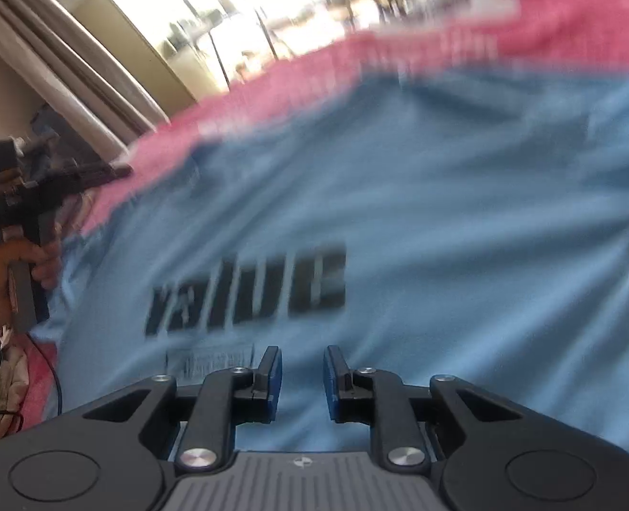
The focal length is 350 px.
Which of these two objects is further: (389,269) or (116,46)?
(116,46)

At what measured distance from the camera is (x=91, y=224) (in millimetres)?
467

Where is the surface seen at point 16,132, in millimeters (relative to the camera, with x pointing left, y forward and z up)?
(1245, 1047, 536)

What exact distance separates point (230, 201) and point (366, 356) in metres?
0.19

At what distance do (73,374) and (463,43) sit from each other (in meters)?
0.51

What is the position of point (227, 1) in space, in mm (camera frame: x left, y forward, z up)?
(436, 1474, 1329)

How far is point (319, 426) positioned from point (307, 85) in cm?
34.1

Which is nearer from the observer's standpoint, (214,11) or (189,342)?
(189,342)

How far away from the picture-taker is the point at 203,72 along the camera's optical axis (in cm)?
184.2

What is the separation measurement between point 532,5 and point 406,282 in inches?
15.74

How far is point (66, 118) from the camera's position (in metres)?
1.10

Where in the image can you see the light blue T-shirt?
(402, 210)

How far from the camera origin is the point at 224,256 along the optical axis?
0.26 metres

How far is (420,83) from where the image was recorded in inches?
10.95

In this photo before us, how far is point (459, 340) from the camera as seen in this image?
0.493ft

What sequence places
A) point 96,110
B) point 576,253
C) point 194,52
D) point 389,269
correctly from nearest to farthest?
point 576,253
point 389,269
point 96,110
point 194,52

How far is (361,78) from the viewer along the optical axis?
323 millimetres

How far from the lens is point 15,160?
23.0cm
